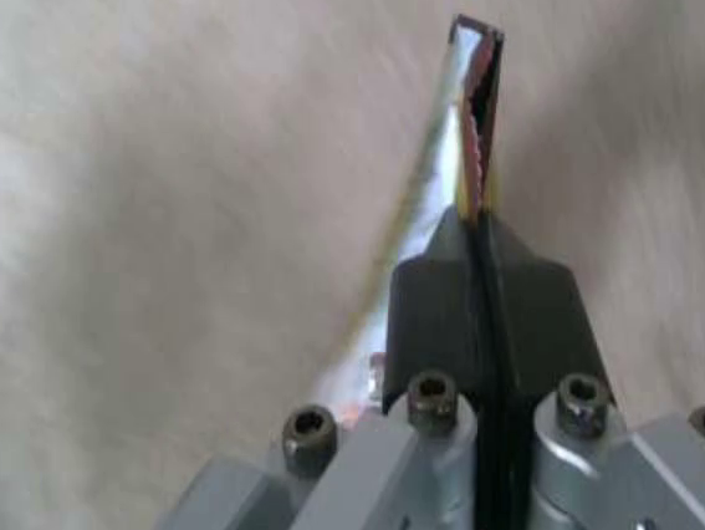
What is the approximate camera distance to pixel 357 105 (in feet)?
1.000

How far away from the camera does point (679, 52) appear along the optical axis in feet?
0.702

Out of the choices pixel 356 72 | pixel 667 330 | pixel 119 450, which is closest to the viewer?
pixel 667 330

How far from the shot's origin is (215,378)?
0.364 metres

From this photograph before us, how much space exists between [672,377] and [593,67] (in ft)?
0.314

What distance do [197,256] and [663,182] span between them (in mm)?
263

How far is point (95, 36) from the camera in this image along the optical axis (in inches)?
17.37

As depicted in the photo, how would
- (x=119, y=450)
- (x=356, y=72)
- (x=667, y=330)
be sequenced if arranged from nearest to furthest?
(x=667, y=330) → (x=356, y=72) → (x=119, y=450)

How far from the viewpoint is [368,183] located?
0.985 feet

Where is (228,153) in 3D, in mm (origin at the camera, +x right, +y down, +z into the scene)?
(-71, -49, 361)

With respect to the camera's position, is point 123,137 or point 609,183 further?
point 123,137

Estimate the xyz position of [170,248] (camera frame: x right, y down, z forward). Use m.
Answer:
(-0.112, -0.008, 0.391)

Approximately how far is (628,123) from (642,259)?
0.040m

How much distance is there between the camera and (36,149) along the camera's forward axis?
1.547 feet

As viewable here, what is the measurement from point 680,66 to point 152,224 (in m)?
0.315

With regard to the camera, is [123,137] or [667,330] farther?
[123,137]

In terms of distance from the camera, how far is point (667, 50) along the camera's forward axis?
0.217 meters

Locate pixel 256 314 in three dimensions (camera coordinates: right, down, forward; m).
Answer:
(-0.052, 0.020, 0.346)

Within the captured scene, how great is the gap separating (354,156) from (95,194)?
22.2cm

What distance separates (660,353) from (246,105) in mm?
240

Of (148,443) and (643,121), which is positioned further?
(148,443)

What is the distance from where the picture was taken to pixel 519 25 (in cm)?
25.3

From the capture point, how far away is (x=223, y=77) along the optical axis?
364mm
